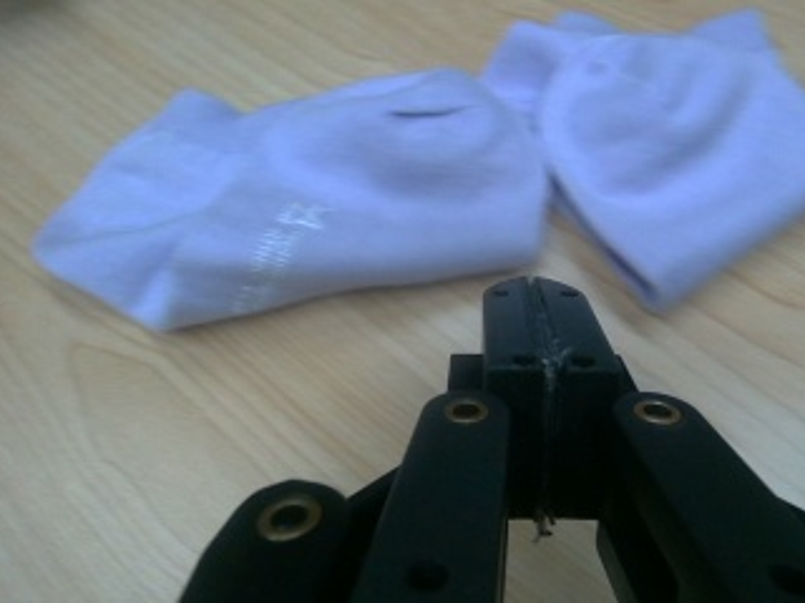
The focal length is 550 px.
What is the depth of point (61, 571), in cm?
12.1
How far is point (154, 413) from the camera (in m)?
0.136
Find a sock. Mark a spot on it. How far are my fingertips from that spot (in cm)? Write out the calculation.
Where the fingertips would meet: at (517, 333), depth: about 11.2 cm
Sock: at (358, 187), depth: about 14.8 cm
Forward = object depth - fingertip depth = 14.8 - 11.2 = 3.6 cm
Right of the fingertips: about -4.0 cm
Down from the fingertips: about -3.7 cm
Straight-line distance = sqrt(forward^2 + right^2 + down^2) = sqrt(3.6^2 + (-4.0)^2 + (-3.7)^2) = 6.5 cm
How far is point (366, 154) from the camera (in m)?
0.146
